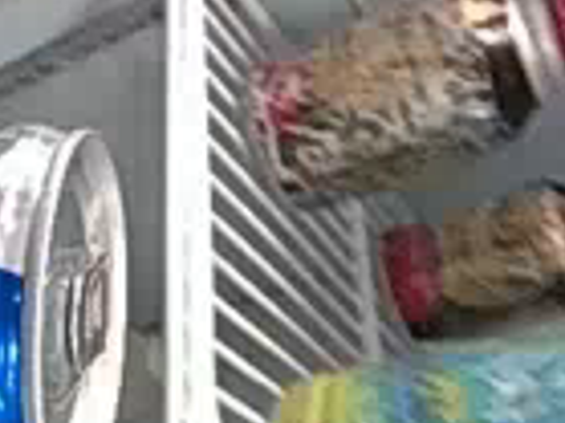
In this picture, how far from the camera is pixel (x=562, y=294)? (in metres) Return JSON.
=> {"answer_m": 0.456}
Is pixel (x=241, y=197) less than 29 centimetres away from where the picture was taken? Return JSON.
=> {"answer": false}
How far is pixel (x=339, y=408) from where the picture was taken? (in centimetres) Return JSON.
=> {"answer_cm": 29.3}
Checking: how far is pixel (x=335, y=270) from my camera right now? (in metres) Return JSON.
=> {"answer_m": 0.429}
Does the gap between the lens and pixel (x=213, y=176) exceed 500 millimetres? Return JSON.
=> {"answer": false}
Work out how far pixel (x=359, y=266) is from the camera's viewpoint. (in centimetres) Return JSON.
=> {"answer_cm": 45.5}
